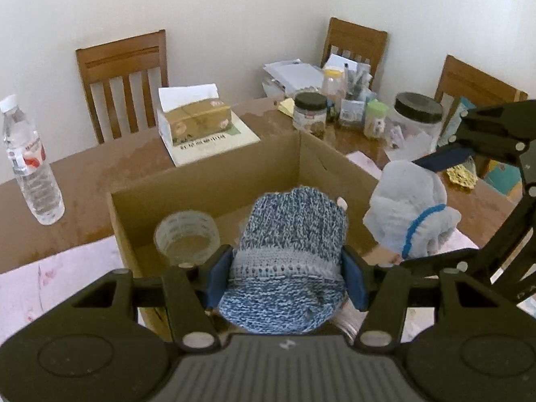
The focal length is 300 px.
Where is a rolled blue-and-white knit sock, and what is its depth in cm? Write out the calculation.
Pixel: (291, 248)
Opposite edges: (237, 247), (343, 278)
Size in the image = sqrt((343 - 237)**2 + (278 - 247)**2) = 110 px
Real size ~ 5.1 cm
Depth = focal length * real size / size in the image = 300 * 5.1 / 110 = 13.9 cm
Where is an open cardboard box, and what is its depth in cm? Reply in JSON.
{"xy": [206, 175], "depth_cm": 38.3}
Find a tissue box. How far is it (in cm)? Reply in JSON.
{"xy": [195, 118], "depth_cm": 54.6}
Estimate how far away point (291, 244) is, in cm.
13.3
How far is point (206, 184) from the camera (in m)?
0.391
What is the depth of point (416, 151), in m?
0.497
